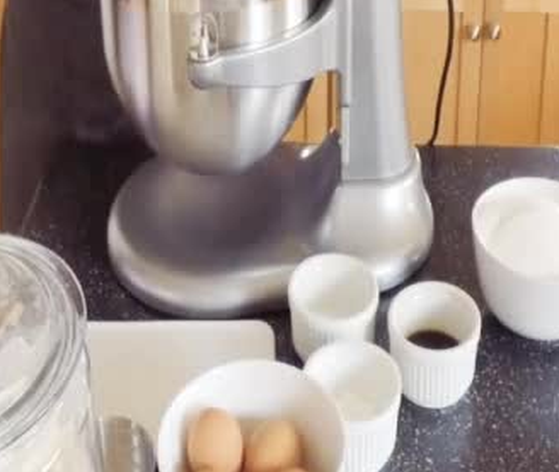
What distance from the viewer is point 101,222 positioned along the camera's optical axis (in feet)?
3.39

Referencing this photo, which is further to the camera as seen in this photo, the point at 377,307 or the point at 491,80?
the point at 491,80

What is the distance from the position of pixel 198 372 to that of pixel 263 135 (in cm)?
17

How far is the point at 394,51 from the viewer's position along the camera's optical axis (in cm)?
91

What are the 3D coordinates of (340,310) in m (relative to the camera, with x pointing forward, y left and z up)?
(0.89, -0.04, -0.05)

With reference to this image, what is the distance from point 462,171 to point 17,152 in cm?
44

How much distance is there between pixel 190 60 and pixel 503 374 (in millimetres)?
294

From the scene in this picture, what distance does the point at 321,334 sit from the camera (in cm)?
84

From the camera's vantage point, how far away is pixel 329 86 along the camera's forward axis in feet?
6.75

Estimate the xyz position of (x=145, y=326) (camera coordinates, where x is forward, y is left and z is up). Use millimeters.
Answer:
(912, 95, -64)

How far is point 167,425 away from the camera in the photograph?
2.38ft

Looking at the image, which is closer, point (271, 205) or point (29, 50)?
point (271, 205)

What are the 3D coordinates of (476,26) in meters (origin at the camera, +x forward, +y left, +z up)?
(2.00, -0.31, 0.33)

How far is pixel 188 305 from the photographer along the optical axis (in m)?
0.92

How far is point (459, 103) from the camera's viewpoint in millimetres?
2086

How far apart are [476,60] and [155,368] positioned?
129 centimetres

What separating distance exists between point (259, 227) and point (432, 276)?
0.44 feet

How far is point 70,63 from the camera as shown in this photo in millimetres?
1246

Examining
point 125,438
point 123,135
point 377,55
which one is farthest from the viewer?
point 123,135

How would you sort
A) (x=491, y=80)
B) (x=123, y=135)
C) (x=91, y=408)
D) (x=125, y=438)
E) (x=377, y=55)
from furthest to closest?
(x=491, y=80)
(x=123, y=135)
(x=377, y=55)
(x=125, y=438)
(x=91, y=408)

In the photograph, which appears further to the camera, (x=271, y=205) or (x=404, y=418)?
(x=271, y=205)

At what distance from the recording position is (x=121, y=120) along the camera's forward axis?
46.2 inches

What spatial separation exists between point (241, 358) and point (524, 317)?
19cm
